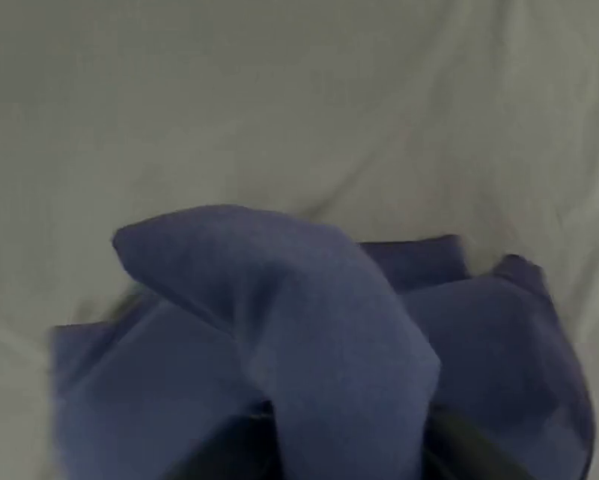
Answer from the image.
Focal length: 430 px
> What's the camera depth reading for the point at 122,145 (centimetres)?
23.3 centimeters.
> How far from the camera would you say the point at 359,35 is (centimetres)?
25.8 centimeters.
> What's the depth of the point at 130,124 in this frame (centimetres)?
23.8 centimeters.
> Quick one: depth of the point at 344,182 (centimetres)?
22.2 centimeters.
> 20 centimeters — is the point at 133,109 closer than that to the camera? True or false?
False.
